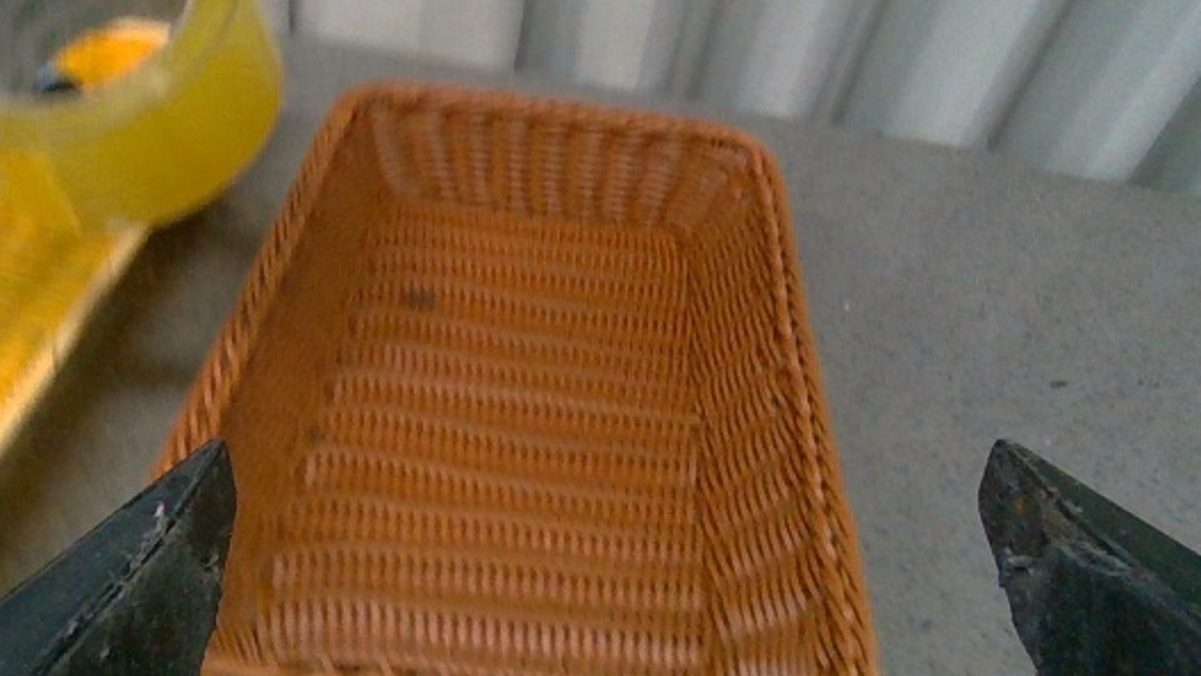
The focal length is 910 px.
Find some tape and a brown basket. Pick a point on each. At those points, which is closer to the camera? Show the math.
Tape: pixel (142, 146), depth ≈ 27.9 cm
Brown basket: pixel (510, 394), depth ≈ 41.8 cm
Comparison: 27.9 < 41.8
Answer: tape
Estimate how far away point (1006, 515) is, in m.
0.098
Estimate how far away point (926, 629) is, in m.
0.362
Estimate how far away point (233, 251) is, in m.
0.488
